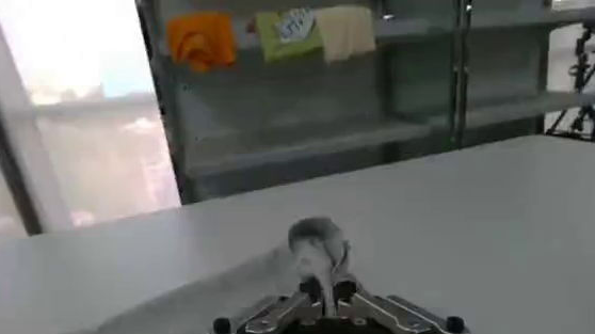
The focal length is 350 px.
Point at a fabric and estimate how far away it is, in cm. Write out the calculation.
Location: (202, 44)
Edge pixels: (170, 48), (233, 36)
Size in the image = √((233 - 170)² + (48 - 36)²) = 64 px
Physical size ≈ 18.1 cm
Depth = focal length · physical size / size in the image = 350 · 18.1 / 64 = 99.0 cm
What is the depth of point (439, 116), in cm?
131.6
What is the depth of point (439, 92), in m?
1.57
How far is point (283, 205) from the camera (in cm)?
55.8
